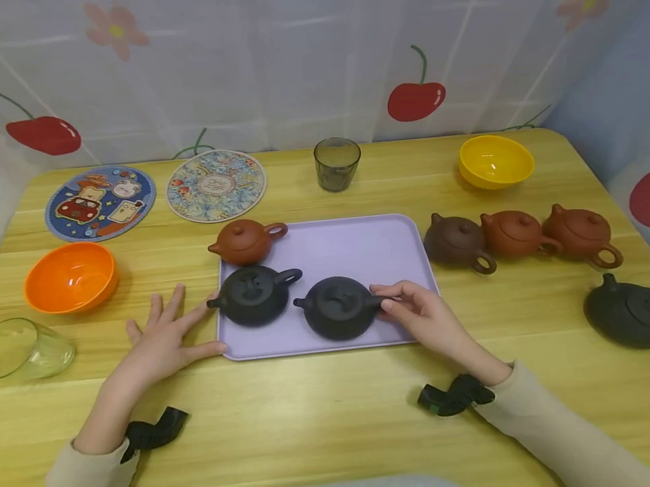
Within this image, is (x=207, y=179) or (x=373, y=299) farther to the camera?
(x=207, y=179)

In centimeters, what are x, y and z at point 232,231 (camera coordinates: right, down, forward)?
(-12.6, -1.8, 43.5)

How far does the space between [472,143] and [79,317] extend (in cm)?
65.4

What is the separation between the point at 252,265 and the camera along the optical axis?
0.47m

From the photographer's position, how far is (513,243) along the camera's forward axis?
45.9cm

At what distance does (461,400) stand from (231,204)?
0.44 metres

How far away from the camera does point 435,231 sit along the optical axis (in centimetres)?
46.4

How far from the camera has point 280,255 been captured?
49.1cm

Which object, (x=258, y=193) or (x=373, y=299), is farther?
(x=258, y=193)

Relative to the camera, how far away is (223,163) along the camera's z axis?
58.7 centimetres

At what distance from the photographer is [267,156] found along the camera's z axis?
1.998 feet

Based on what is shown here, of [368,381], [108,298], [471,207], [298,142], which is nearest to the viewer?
[368,381]

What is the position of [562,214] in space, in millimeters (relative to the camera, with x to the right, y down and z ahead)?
(333, -46, 472)

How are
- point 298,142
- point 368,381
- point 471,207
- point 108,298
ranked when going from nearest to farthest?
point 368,381 → point 108,298 → point 471,207 → point 298,142

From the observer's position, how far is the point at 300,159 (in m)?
0.61

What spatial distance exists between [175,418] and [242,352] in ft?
0.34

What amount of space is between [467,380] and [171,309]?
1.215ft

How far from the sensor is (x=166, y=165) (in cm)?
59.1

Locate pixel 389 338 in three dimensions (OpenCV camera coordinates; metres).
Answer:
(0.083, 0.137, 0.422)

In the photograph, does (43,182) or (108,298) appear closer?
(108,298)

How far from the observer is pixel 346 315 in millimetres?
392

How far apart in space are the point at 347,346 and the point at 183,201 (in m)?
0.38

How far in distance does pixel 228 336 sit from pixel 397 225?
30.6 centimetres
